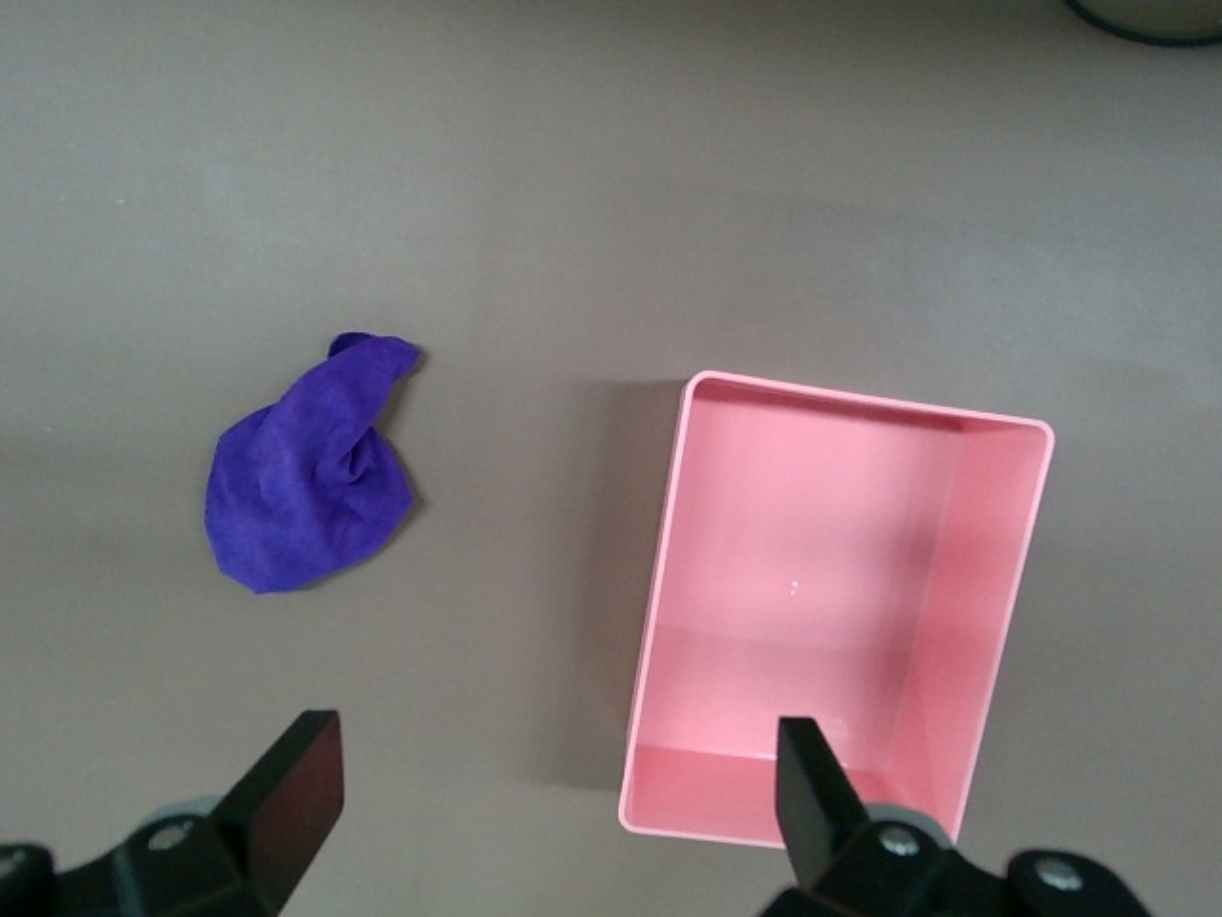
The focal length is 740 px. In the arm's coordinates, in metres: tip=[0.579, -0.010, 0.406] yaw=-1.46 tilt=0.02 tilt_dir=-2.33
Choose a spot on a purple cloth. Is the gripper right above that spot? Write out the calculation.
Purple cloth: pixel (308, 488)
Going straight down, the gripper lands at: (589, 469)
Error right in the image ~ -0.201 m
Error up in the image ~ -0.005 m
Image right, in the arm's axes = (cos(yaw), sin(yaw)) = (cos(-1.46), sin(-1.46)) = (0.111, -0.994)
Image up, in the arm's axes = (-sin(yaw), cos(yaw)) = (0.994, 0.111)
Move = error right * image right + error up * image up = -0.201 * (0.111, -0.994) + (-0.005) * (0.994, 0.111) = (-0.027, 0.199) m
Goal = tip + move = (0.579, -0.010) + (-0.027, 0.199) = (0.552, 0.189) m
Distance to move = sqrt((-0.027)**2 + 0.199**2) = 0.201 m
Lined up (within 0.02 m)? 0.201 >= 0.02, so no
